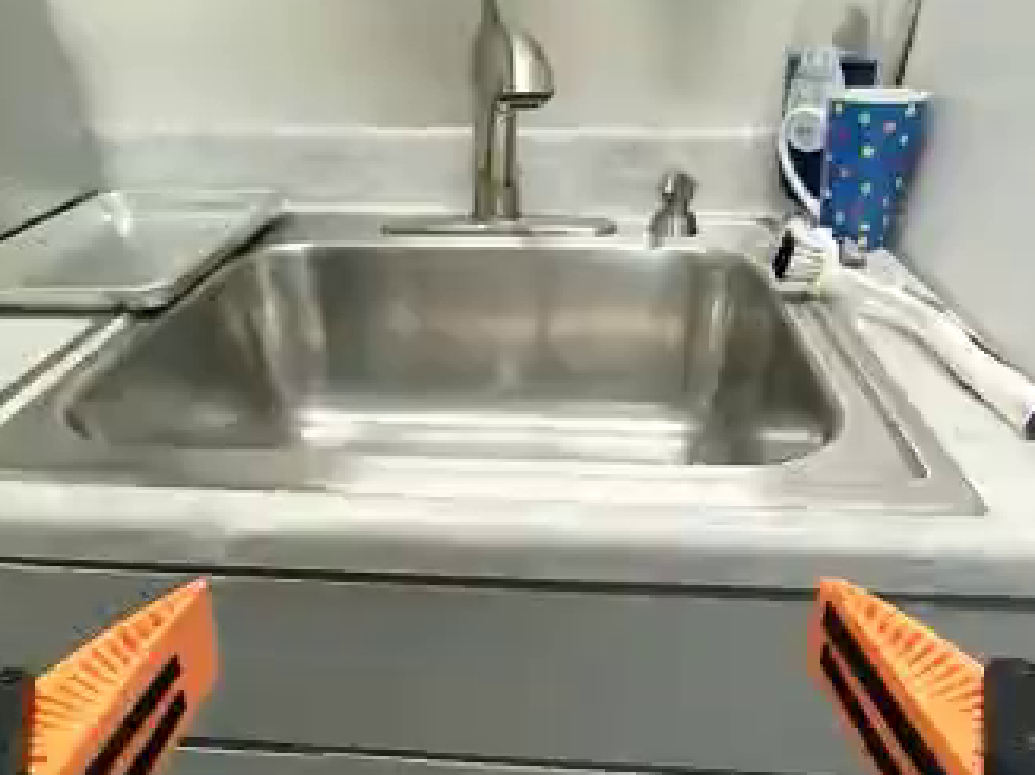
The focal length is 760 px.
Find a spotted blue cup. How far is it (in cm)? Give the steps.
Position in the image: (875, 137)
Endpoints: (868, 248), (879, 90)
Apparent size = √((879 - 868)² + (248 - 90)²) = 158 px
Physical size ≈ 14.4 cm
Distance from the camera = focal length · physical size / apparent size = 760 · 14.4 / 158 = 69.3 cm
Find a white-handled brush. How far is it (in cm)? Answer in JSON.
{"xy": [811, 270], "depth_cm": 63.3}
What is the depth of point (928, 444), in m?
0.453
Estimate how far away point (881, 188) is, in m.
0.713
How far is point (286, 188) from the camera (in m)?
0.916
